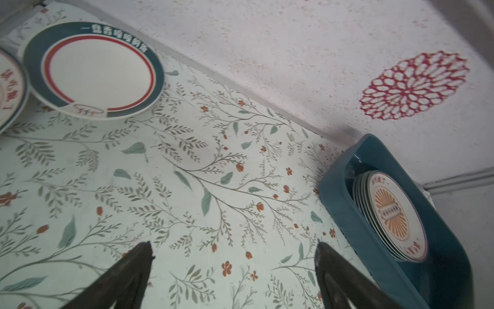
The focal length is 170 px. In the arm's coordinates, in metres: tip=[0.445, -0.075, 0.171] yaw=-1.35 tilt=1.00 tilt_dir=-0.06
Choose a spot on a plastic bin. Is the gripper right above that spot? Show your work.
Plastic bin: at (345, 208)
Where the gripper would land: (181, 251)
Error right in the image ≈ 0.276 m
Error up in the image ≈ 0.060 m
Image right, in the arm's axes = (cos(yaw), sin(yaw)) = (cos(-1.35), sin(-1.35)) = (0.219, -0.976)
Image up, in the arm's axes = (-sin(yaw), cos(yaw)) = (0.976, 0.219)
Move = error right · image right + error up · image up = 0.276 · (0.219, -0.976) + 0.060 · (0.976, 0.219) = (0.119, -0.256) m
New position = tip + move = (0.445, -0.075) + (0.119, -0.256) = (0.564, -0.331) m
Distance to move = √(0.119² + (-0.256)²) = 0.282 m
Lined up (within 0.02 m)? 0.282 ≥ 0.02, so no
